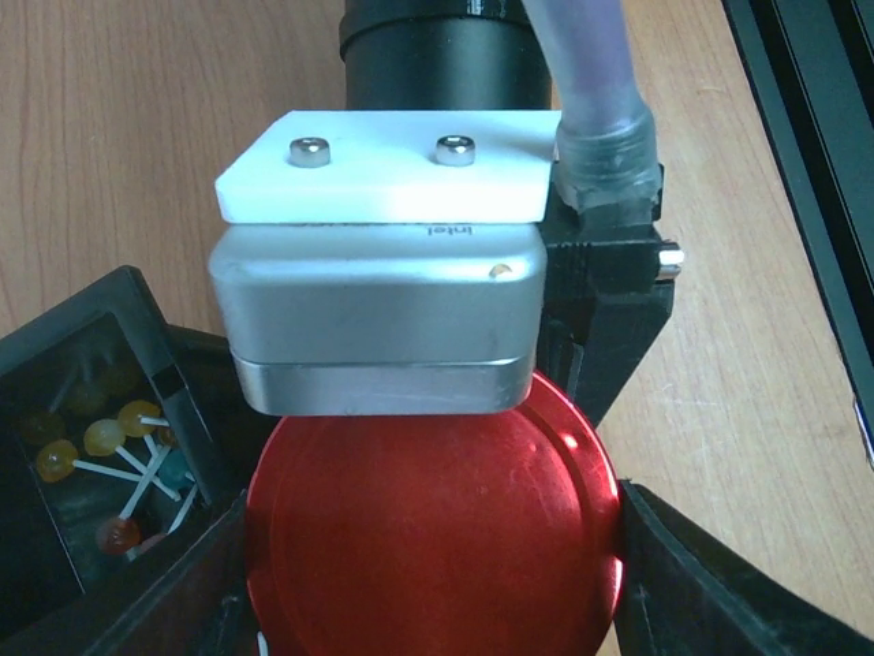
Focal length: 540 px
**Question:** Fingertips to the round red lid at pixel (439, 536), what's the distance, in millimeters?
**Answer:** 9 millimeters.

